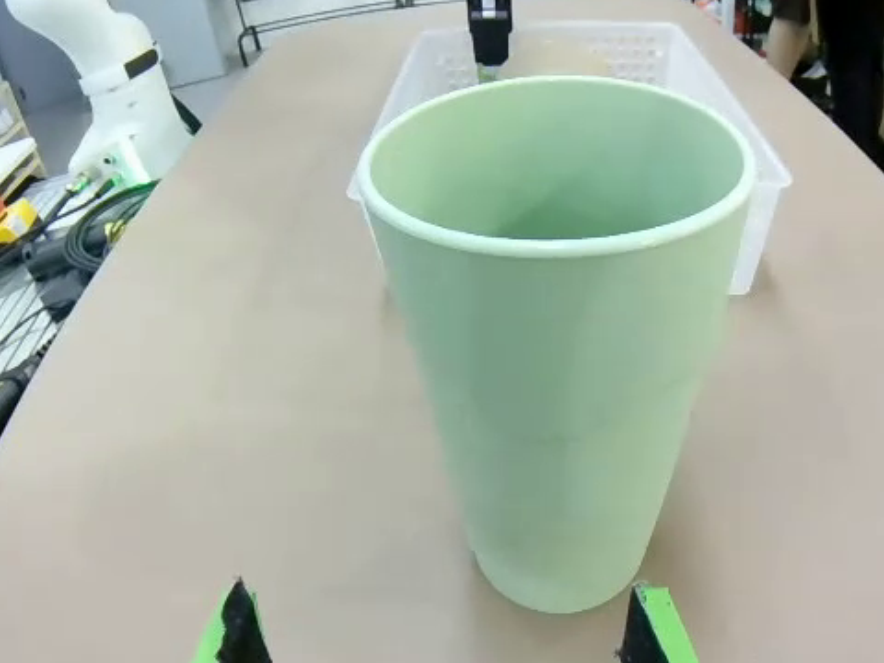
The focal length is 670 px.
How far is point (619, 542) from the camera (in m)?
0.20
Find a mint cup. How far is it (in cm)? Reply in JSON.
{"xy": [558, 216], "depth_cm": 18.5}
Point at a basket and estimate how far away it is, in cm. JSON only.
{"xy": [649, 52], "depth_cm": 47.1}
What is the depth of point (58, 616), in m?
0.25
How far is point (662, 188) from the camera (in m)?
0.16
